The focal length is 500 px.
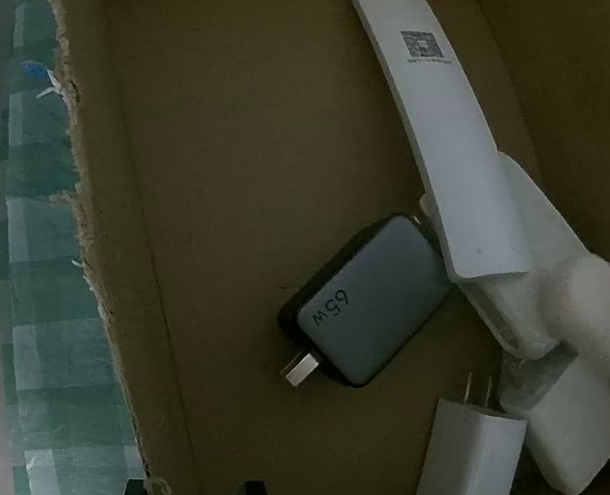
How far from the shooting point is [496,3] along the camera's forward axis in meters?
0.26

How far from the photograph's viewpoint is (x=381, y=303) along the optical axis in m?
0.19

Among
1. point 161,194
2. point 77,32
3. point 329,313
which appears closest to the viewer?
point 77,32

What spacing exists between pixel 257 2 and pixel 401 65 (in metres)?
0.08

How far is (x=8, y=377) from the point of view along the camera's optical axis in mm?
191

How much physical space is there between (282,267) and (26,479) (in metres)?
0.16

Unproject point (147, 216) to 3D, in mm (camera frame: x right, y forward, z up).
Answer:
(-69, 214, 15)

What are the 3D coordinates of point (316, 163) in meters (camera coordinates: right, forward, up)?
(0.006, 0.234, 0.040)

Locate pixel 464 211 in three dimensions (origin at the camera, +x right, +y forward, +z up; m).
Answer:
(0.066, 0.199, 0.017)

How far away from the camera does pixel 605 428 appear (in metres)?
0.20

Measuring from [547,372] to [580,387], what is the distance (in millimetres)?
19

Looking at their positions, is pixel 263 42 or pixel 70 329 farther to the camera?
pixel 263 42

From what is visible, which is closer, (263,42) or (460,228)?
(460,228)

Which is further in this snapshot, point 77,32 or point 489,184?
point 489,184

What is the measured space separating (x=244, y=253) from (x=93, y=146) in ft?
0.36

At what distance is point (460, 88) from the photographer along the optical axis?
222 millimetres

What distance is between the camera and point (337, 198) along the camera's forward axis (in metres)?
0.23

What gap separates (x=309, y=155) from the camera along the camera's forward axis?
0.23 m

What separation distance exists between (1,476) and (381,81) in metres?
0.28

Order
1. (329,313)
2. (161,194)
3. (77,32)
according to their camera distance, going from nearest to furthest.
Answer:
(77,32) → (329,313) → (161,194)

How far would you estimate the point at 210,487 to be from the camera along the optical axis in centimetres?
20.1

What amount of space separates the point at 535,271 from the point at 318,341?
0.10 metres

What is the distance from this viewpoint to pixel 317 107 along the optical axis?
0.783ft
